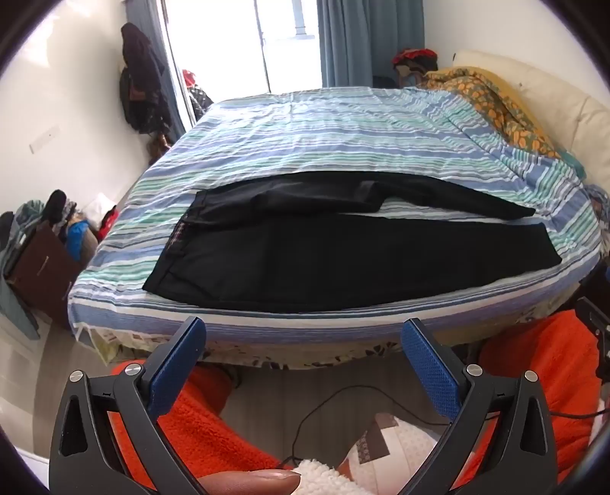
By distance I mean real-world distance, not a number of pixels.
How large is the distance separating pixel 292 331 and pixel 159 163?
87.6 cm

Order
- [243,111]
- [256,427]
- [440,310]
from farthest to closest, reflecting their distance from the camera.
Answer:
[243,111] > [256,427] > [440,310]

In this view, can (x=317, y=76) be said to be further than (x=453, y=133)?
Yes

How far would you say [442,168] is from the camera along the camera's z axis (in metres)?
0.603

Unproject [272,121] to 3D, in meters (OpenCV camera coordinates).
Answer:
(-0.150, -0.643, 1.012)

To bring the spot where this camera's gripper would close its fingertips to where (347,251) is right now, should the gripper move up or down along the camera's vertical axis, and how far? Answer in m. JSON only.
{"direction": "up", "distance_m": 0.038}

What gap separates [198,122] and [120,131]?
1563mm

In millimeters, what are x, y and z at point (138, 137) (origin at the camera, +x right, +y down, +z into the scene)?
(-1939, -1370, 2026)

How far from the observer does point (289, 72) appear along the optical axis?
2.161 metres

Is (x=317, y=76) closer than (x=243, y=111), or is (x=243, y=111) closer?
(x=243, y=111)

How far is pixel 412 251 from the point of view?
0.387m

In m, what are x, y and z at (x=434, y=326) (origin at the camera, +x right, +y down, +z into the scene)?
(0.212, 0.117, 0.323)

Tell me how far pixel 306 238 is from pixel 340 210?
10.1cm

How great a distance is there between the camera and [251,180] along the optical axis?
59.3 centimetres

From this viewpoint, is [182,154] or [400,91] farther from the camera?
[400,91]

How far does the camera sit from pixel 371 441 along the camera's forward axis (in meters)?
0.218

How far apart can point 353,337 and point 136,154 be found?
2.938 meters

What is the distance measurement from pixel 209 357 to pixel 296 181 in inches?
18.76

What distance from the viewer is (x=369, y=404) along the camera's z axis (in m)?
0.601

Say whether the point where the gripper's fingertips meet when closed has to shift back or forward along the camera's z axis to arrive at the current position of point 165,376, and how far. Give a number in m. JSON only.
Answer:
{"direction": "back", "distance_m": 0.062}

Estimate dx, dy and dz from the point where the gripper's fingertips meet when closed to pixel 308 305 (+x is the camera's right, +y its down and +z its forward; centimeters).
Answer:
(0.8, 4.2, 20.9)

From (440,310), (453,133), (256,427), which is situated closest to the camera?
(440,310)

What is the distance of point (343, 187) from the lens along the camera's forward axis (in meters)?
0.528

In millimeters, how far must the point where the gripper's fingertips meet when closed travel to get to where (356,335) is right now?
234

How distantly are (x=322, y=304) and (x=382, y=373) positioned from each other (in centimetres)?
51.1

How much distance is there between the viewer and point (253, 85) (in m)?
2.409

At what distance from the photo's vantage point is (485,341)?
526mm
